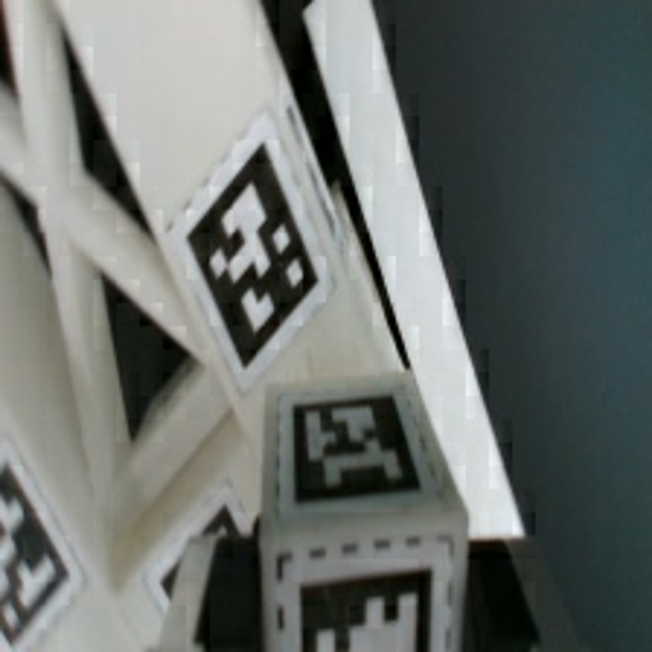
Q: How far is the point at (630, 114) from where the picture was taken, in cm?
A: 19.2 centimeters
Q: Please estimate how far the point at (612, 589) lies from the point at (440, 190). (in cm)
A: 15.0 centimeters
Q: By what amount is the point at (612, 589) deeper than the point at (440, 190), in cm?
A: 4.0 centimeters
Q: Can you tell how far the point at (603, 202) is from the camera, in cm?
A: 19.8 centimeters
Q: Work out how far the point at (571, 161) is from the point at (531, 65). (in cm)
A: 3.0 centimeters
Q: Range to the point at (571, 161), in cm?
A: 19.4 centimeters
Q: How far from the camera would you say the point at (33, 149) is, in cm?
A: 14.1 centimeters
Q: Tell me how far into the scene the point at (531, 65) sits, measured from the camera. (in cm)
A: 18.7 centimeters
